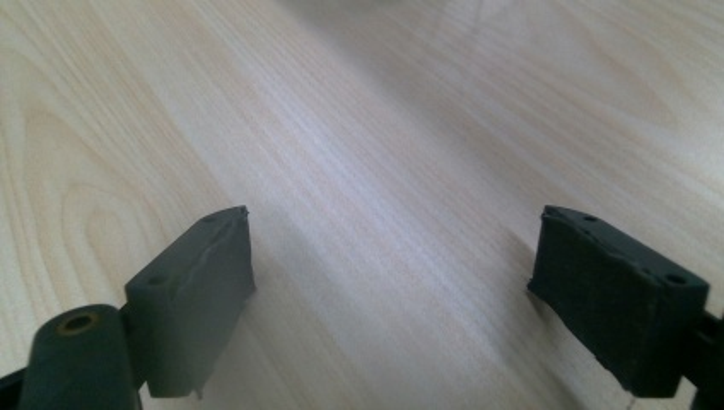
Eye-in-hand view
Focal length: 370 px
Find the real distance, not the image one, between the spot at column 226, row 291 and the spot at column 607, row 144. It comes to 4.9 inches.
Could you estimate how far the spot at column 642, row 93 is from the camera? It's roughly 5.2 inches from the lens.
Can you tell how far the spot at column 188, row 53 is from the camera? Estimated at 5.6 inches.
